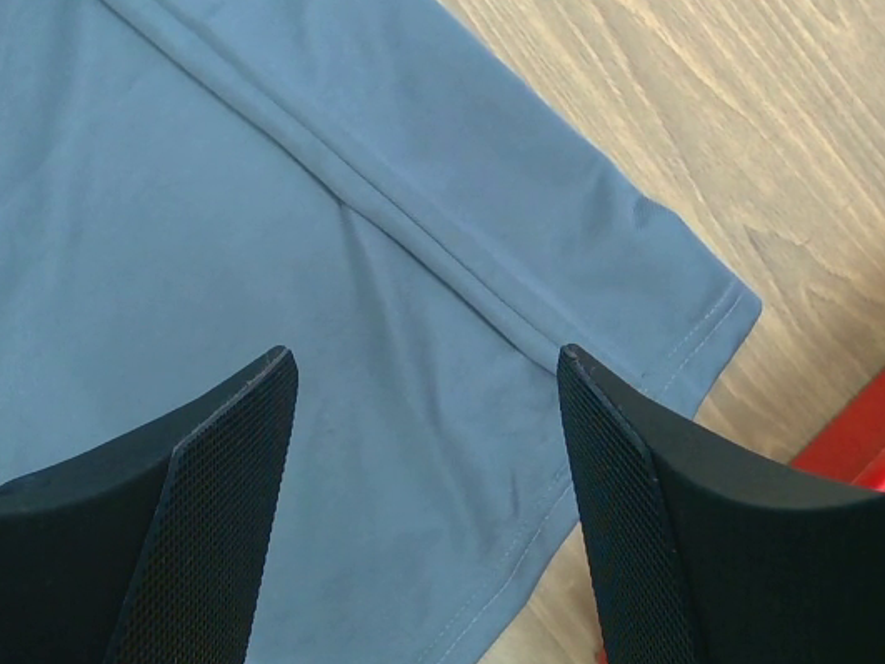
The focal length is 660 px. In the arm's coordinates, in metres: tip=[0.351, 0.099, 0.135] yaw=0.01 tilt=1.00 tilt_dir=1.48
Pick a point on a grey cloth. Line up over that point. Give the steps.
Grey cloth: pixel (209, 142)
Going straight down, the gripper lands at: (389, 361)
Gap right in the picture ~ -0.073 m
Gap up in the picture ~ 0.088 m
Picture right, in the arm's axes = (cos(yaw), sin(yaw)) = (cos(0.01), sin(0.01)) = (1.000, 0.010)
Picture up, in the arm's axes = (-sin(yaw), cos(yaw)) = (-0.010, 1.000)
Move = gap right * picture right + gap up * picture up = -0.073 * (1.000, 0.010) + 0.088 * (-0.010, 1.000) = (-0.074, 0.087) m
Target = tip + move = (0.351, 0.099) + (-0.074, 0.087) = (0.277, 0.186) m
Length of the move = sqrt((-0.074)**2 + 0.087**2) = 0.114 m
Lined up before the move (within 0.02 m)? 0.114 >= 0.02, so no
